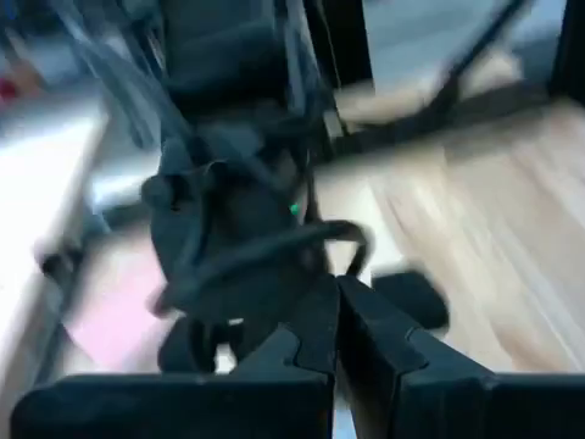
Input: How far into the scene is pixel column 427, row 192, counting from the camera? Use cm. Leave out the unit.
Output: 48.4
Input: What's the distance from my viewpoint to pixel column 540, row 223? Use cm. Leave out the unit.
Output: 41.2
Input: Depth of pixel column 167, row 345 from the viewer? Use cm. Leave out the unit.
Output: 26.1
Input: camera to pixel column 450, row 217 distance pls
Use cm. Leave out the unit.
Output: 44.9
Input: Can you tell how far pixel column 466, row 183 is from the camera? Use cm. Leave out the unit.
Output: 47.8
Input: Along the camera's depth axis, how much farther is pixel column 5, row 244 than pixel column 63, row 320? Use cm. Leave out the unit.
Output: 14.4
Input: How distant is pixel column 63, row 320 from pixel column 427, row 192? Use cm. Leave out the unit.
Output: 48.5
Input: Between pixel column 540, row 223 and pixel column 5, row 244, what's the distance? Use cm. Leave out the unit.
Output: 77.0
